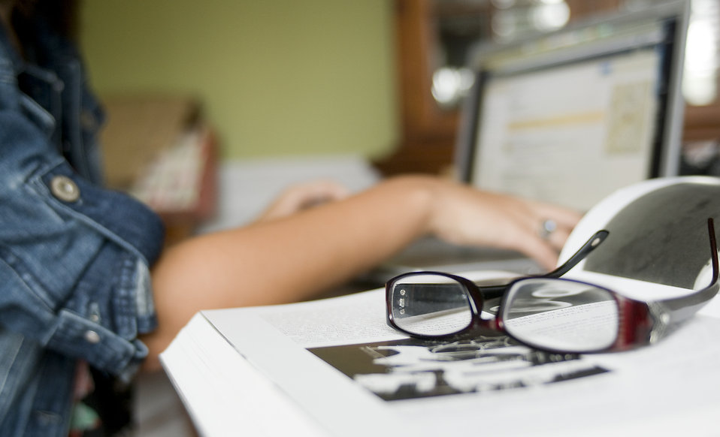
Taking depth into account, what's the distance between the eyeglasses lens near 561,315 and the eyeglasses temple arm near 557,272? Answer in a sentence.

The direct distance between the eyeglasses lens near 561,315 and the eyeglasses temple arm near 557,272 works out to 0.051 m.

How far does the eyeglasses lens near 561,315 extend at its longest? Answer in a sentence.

The object referred to as the eyeglasses lens near 561,315 is roughly 0.045 m long.

